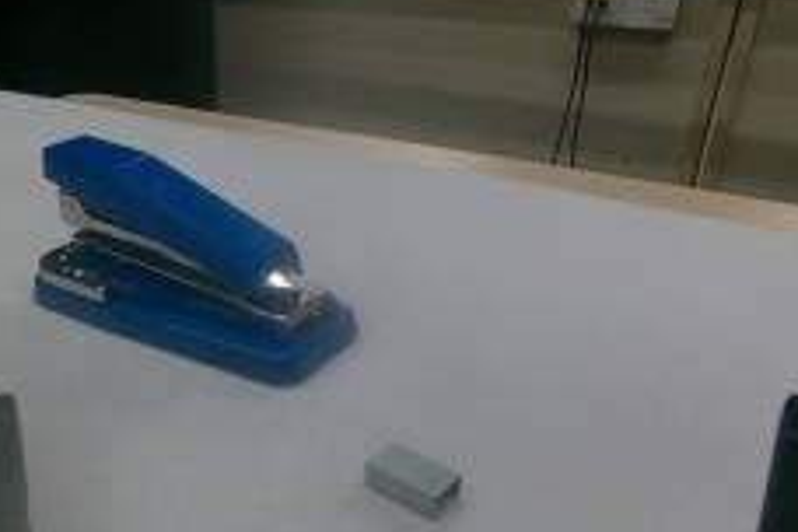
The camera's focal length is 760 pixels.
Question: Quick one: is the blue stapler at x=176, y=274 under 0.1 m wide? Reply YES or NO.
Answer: YES

